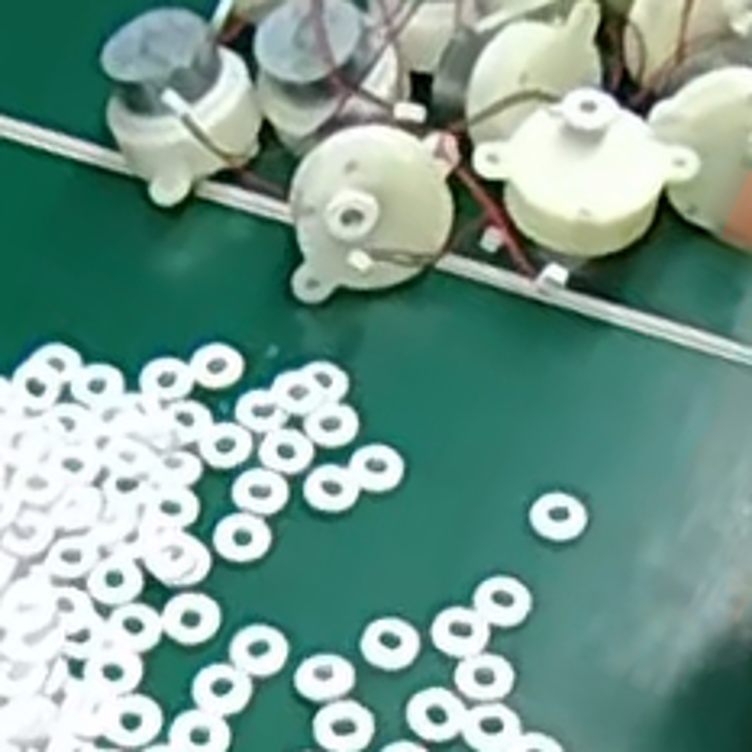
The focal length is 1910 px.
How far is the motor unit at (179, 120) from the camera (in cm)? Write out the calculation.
Edges: (130, 19), (220, 175)
Physical span ≈ 3.9 cm
Span in pixels = √((220 − 130)² + (175 − 19)²) = 180 px
Depth = focal length × physical span / span in pixels = 1910 × 3.9 / 180 = 41.4 cm
